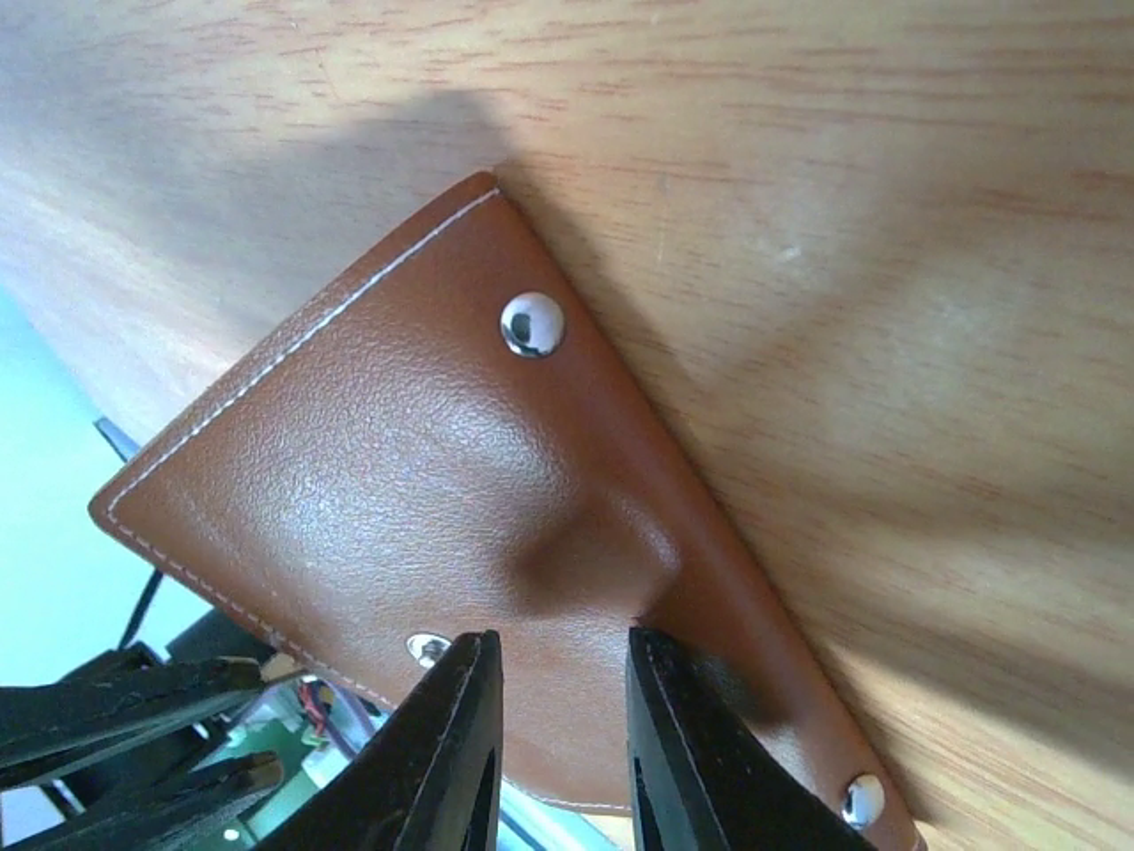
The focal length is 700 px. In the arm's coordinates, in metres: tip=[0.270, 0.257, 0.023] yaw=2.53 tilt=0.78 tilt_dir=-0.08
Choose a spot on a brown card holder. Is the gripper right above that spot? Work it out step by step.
Brown card holder: at (383, 479)
Where the gripper would land: (584, 647)
Error right in the image ≈ -0.028 m
Error up in the image ≈ 0.022 m
Image right, in the arm's axes = (cos(yaw), sin(yaw)) = (cos(2.53), sin(2.53)) = (-0.819, 0.574)
Image up, in the arm's axes = (-sin(yaw), cos(yaw)) = (-0.574, -0.819)
Move = error right × image right + error up × image up = -0.028 × (-0.819, 0.574) + 0.022 × (-0.574, -0.819) = (0.010, -0.034) m
Goal = tip + move = (0.270, 0.257) + (0.010, -0.034) = (0.280, 0.223) m
Distance to move = √(0.010² + (-0.034)²) = 0.035 m
Lined up (within 0.02 m)? 0.035 ≥ 0.02, so no
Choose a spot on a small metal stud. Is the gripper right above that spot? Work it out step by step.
Small metal stud: at (534, 327)
Where the gripper would land: (584, 647)
Error right in the image ≈ -0.013 m
Error up in the image ≈ 0.046 m
Image right, in the arm's axes = (cos(yaw), sin(yaw)) = (cos(2.53), sin(2.53)) = (-0.819, 0.574)
Image up, in the arm's axes = (-sin(yaw), cos(yaw)) = (-0.574, -0.819)
Move = error right × image right + error up × image up = -0.013 × (-0.819, 0.574) + 0.046 × (-0.574, -0.819) = (-0.016, -0.045) m
Goal = tip + move = (0.270, 0.257) + (-0.016, -0.045) = (0.254, 0.212) m
Distance to move = √((-0.016)² + (-0.045)²) = 0.048 m
Lined up (within 0.02 m)? 0.048 ≥ 0.02, so no
